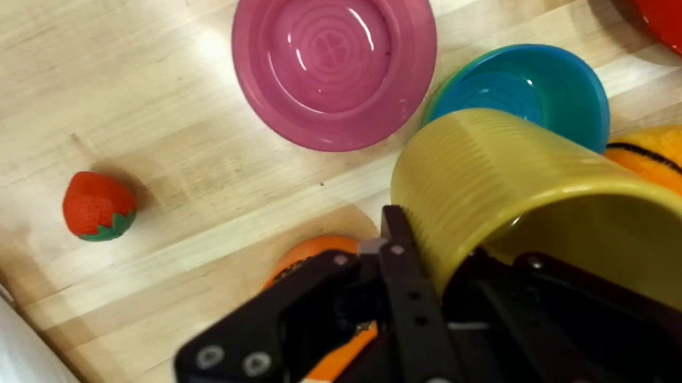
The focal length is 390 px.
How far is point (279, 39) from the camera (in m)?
0.262
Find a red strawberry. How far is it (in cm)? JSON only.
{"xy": [99, 206], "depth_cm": 25.5}
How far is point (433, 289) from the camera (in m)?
0.099
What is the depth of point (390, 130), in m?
0.250
